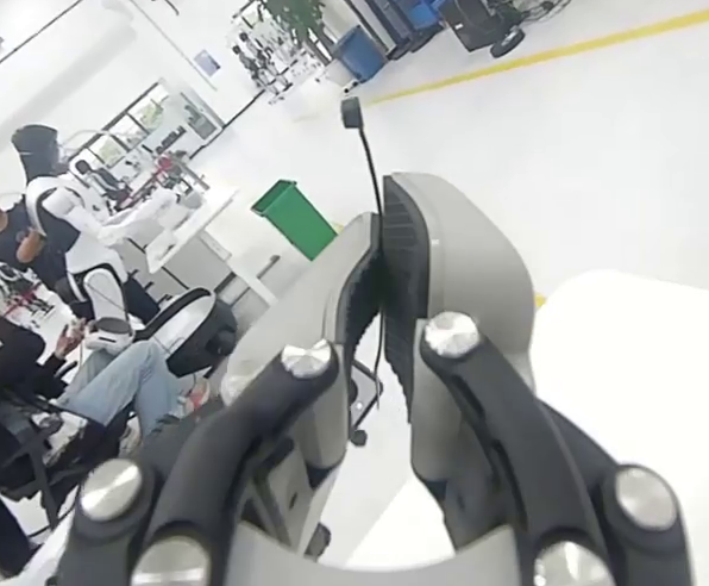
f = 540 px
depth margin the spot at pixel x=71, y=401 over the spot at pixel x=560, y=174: 0.3 meters
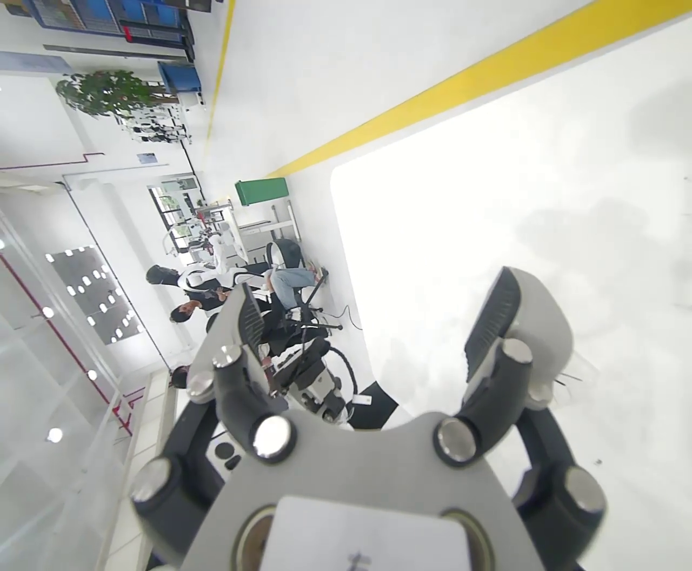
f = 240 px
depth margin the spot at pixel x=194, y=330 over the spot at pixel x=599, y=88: 5.6 meters
